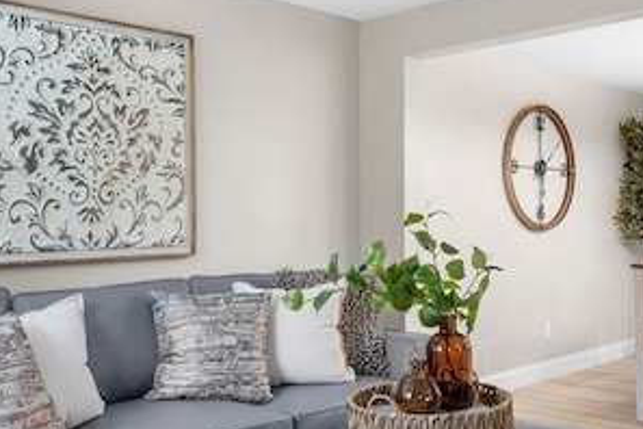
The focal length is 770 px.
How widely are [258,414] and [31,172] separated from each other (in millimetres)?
1363

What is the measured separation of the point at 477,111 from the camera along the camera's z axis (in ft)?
16.7

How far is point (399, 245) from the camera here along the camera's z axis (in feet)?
14.3

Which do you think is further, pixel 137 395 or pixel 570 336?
pixel 570 336

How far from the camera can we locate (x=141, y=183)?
351 cm

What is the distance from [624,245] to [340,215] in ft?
10.9

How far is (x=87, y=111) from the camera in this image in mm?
3333

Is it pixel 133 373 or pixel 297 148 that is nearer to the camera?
pixel 133 373

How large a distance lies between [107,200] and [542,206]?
3.43 m

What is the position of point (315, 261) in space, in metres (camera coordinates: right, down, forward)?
(-0.03, 0.26, 4.31)

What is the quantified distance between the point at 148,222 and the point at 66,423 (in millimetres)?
1218

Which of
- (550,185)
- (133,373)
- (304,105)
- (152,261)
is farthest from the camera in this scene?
(550,185)

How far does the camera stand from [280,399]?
2968 mm

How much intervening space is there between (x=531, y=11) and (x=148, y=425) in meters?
2.58

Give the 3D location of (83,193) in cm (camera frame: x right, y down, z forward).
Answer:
(-101, -9, 332)

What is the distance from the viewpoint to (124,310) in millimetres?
3036

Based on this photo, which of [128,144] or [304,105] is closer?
[128,144]

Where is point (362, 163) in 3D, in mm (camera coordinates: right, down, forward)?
(247, -301, 4541)

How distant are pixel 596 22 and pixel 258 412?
2309 mm

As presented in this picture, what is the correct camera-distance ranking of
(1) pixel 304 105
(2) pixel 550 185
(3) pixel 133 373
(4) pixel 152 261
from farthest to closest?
1. (2) pixel 550 185
2. (1) pixel 304 105
3. (4) pixel 152 261
4. (3) pixel 133 373

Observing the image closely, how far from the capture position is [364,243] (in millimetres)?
4514

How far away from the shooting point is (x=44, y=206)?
10.5 feet

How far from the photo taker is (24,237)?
3.17 metres
